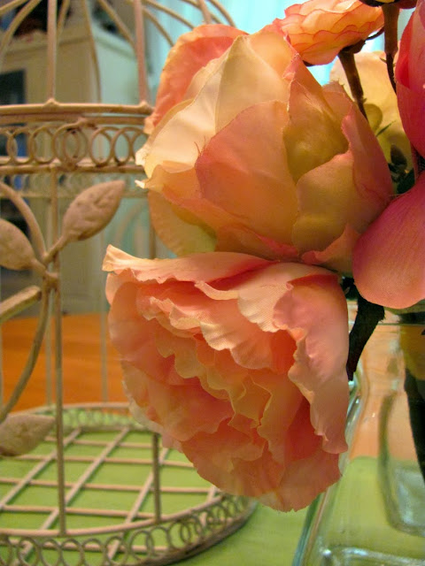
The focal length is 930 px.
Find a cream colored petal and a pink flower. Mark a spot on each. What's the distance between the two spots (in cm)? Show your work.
Cream colored petal: pixel (252, 74), depth: about 31.4 cm
Pink flower: pixel (236, 367), depth: about 29.8 cm
Difference in the image plane: about 9.7 cm
Depth difference = 31.4 - 29.8 = 1.6 cm
Straight-line distance = sqrt(difference in the image plane^2 + depth difference^2) = sqrt(9.7^2 + 1.6^2) = 9.8 cm
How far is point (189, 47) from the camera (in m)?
0.356
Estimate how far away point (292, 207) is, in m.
0.316
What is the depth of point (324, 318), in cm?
29.3
